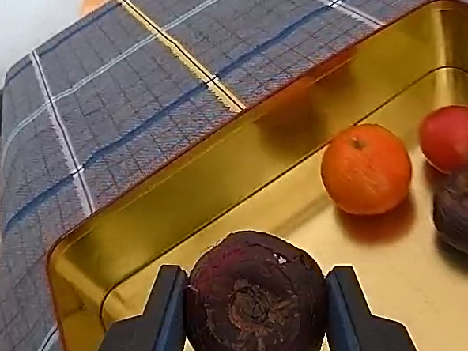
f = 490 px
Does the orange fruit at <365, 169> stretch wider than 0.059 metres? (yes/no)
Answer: no
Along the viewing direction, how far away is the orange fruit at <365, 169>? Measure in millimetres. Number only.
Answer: 197
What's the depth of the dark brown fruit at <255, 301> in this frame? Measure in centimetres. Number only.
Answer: 10
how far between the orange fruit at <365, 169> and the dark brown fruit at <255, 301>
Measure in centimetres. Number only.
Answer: 11
